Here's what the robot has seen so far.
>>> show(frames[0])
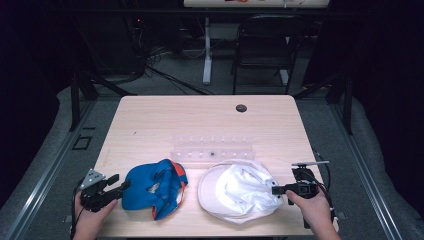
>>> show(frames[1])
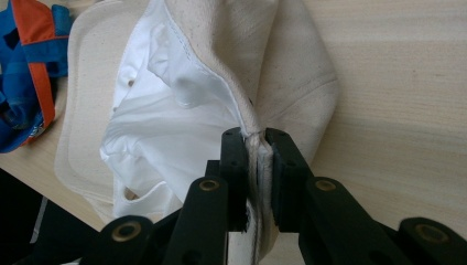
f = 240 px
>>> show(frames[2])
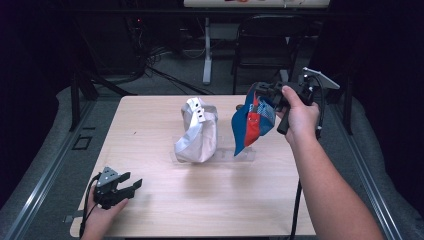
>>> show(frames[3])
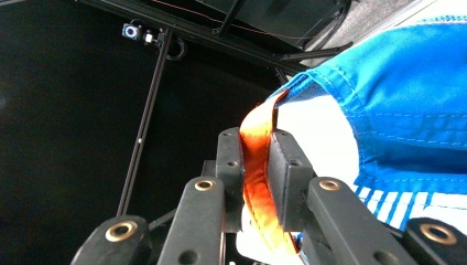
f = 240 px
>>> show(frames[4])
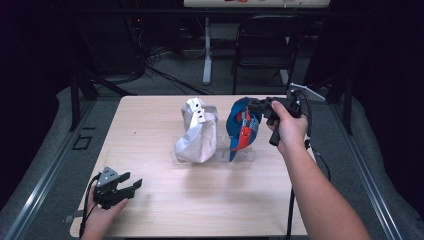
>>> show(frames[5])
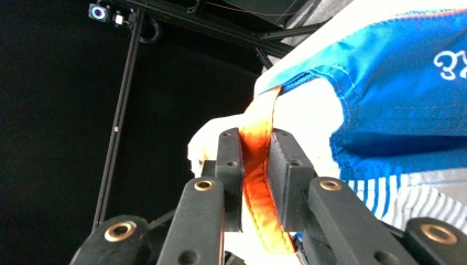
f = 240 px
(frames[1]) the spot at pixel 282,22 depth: 14.9 centimeters.
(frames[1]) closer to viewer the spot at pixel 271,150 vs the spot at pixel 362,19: The spot at pixel 271,150.
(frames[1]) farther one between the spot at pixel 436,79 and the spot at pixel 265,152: The spot at pixel 436,79.
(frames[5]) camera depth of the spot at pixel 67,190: 105.5 centimeters.
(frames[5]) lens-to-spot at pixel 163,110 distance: 133.7 centimeters.
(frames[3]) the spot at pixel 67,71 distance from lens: 120.4 centimeters.
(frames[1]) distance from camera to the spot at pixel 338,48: 14.5 centimeters.
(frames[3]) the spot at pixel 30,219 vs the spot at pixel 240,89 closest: The spot at pixel 30,219.
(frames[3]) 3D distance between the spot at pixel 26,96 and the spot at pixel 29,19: 42.6 centimeters.
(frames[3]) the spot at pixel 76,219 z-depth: 105.9 centimeters.
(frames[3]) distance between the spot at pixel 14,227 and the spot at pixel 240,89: 132.8 centimeters.
